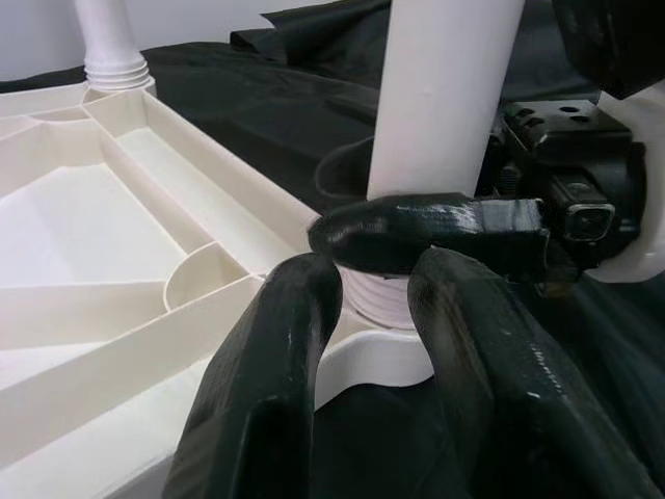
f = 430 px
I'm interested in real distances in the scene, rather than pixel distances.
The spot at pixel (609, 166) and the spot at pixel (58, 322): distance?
About 216 millimetres.

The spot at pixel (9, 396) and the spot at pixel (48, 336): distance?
About 53 millimetres.

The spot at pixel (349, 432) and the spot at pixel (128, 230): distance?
About 168 millimetres.

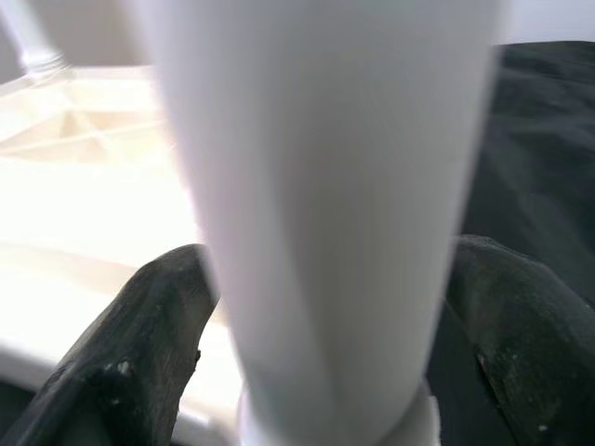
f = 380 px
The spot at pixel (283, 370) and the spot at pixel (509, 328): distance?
About 41 millimetres.

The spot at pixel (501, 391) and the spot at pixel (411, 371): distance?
About 16 millimetres.

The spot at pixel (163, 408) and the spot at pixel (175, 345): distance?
About 11 millimetres.

